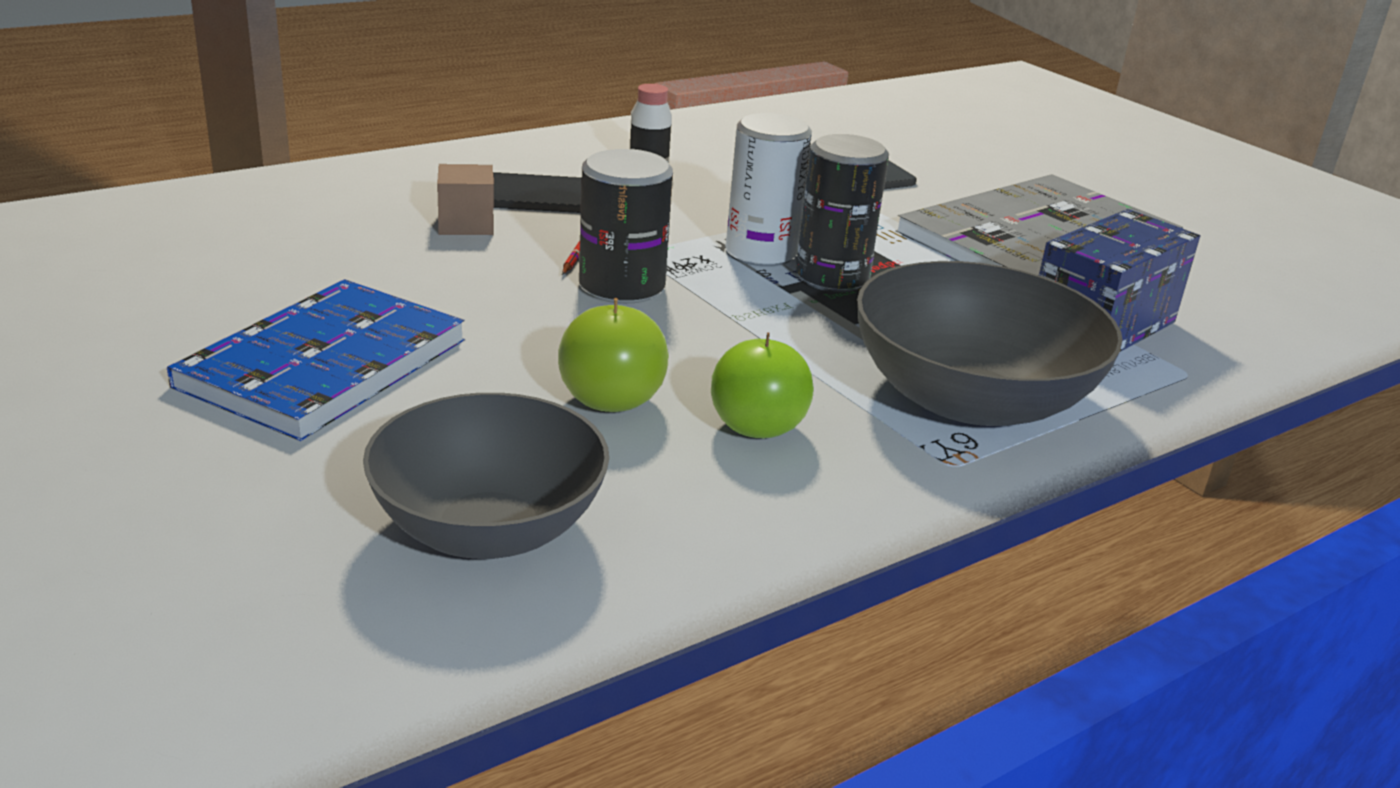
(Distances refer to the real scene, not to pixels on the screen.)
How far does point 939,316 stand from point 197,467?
1.832ft

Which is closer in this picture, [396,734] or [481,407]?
[396,734]

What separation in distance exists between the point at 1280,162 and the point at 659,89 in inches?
29.94

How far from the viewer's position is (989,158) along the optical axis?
1.431 metres

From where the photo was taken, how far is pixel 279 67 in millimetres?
2498

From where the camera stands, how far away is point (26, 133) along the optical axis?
3684mm

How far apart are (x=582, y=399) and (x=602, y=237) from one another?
19.1cm

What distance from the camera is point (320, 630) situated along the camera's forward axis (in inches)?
26.81

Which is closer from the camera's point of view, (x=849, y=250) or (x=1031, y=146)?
(x=849, y=250)

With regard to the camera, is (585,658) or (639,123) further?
(639,123)

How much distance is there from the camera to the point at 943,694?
6.350 ft

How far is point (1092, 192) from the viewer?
1.307m

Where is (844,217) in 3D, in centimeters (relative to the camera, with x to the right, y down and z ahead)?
(12.1, -14.7, 105.5)

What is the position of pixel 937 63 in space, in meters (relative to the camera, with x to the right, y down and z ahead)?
(0.953, -1.326, 5.073)

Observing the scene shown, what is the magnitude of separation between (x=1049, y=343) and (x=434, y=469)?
0.483 meters

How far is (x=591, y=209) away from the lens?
1.012m

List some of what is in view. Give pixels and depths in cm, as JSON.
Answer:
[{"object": "box", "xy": [1126, 269], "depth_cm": 97.5}]

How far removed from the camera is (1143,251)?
1008 millimetres
